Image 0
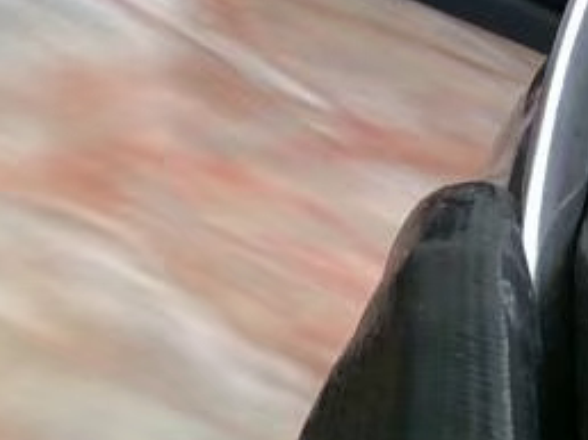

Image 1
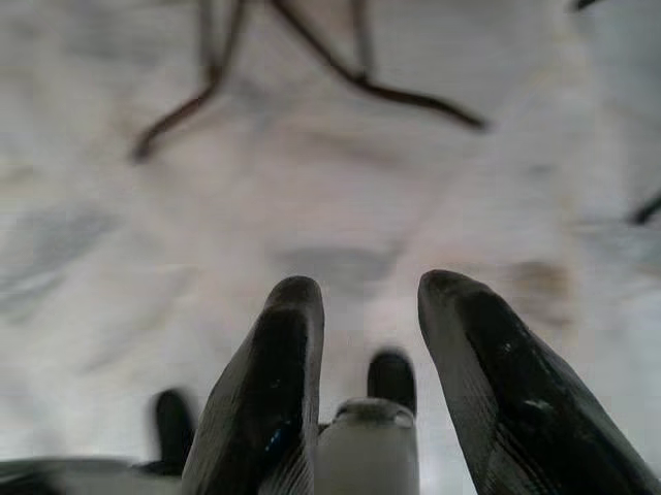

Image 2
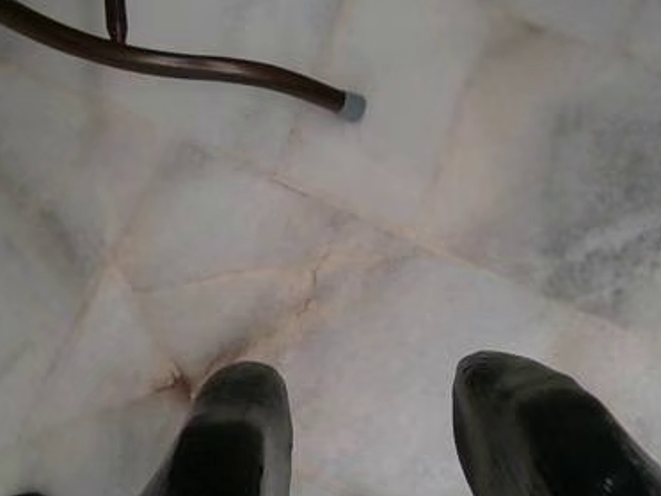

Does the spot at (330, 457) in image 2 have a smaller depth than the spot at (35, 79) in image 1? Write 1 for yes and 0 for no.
1
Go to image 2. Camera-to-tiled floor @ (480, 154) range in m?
0.699
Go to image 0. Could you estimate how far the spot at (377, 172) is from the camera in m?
0.549
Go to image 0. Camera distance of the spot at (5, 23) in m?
0.528
